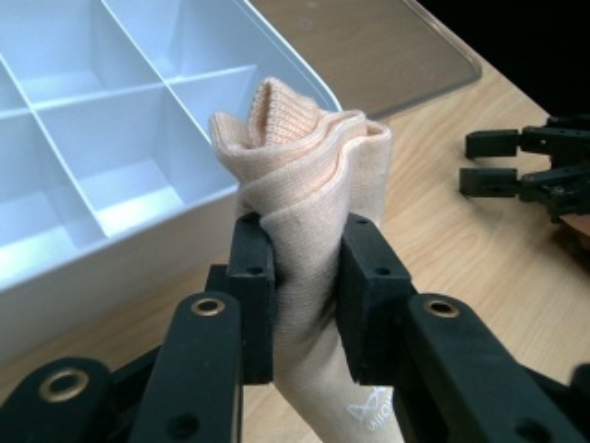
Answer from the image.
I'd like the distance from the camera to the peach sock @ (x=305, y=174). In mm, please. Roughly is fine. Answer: Approx. 85mm
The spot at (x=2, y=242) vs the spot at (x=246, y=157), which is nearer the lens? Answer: The spot at (x=246, y=157)
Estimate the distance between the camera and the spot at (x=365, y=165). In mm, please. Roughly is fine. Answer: Approx. 99mm
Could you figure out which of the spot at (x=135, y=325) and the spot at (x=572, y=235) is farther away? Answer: The spot at (x=572, y=235)
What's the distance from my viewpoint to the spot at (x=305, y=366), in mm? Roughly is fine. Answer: Approx. 94mm
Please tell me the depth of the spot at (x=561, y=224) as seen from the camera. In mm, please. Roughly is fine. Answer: Approx. 373mm
